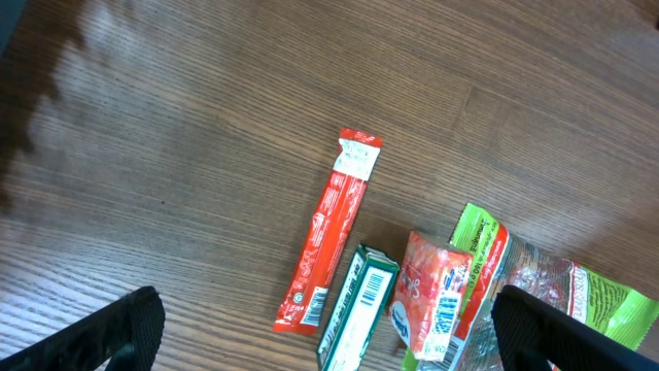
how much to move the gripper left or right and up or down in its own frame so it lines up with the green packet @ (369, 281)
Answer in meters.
0.026m to the right, 0.083m down
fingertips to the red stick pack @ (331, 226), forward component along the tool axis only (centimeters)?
13.1cm
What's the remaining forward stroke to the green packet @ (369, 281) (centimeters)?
10.1cm
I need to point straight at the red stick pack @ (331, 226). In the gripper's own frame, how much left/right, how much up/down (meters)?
0.001m to the right, 0.058m down
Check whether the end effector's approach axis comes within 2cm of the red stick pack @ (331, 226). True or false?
false
